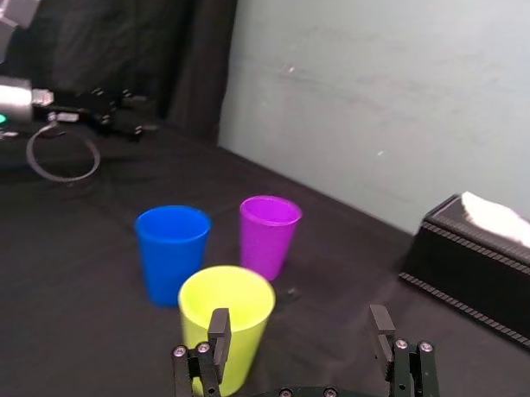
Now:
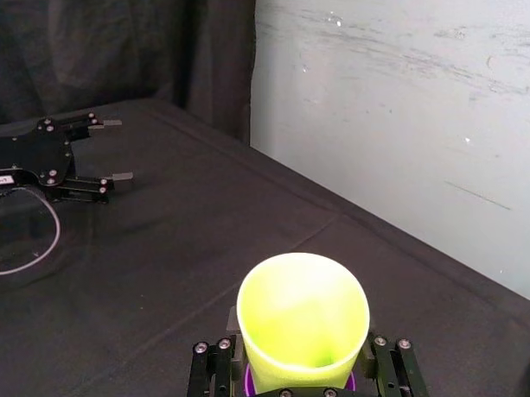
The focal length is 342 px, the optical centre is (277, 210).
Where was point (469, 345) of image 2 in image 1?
[371, 245]
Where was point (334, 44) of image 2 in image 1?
[288, 83]
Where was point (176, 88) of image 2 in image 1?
[160, 105]
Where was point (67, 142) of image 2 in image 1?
[112, 103]
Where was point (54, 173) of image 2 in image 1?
[107, 116]
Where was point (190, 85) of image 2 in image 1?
[171, 105]
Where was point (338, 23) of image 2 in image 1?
[291, 69]
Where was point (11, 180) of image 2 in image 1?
[76, 118]
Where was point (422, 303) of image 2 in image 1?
[343, 227]
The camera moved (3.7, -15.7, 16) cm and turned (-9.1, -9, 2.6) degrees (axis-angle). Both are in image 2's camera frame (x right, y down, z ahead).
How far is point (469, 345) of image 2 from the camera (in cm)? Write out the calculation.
In image 1: (371, 245)
Lens distortion: small
Corrected for the turn = (371, 245) rotated by (9.1, 9, -2.6) degrees = (432, 185)
Shift in y = 185 - 345 = -160 px
Pixels from centre = 185 - 210 = -25 px
Depth = (focal length * move down - pixels from centre * move ahead) / shift = (342 * (-15.7) - (-25) * 16) / (-160) = (-5369.4 - (-400)) / (-160) = -4969.4 / (-160) = 31.1 cm
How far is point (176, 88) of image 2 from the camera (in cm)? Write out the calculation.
In image 1: (160, 105)
Lens distortion: small
Corrected for the turn = (160, 105) rotated by (9.1, 9, -2.6) degrees = (206, 52)
Shift in y = 52 - 88 = -36 px
Pixels from centre = 52 - 210 = -158 px
Depth = (focal length * move down - pixels from centre * move ahead) / shift = (342 * (-15.7) - (-158) * 16) / (-36) = (-5369.4 - (-2528)) / (-36) = -2841.4 / (-36) = 78.9 cm
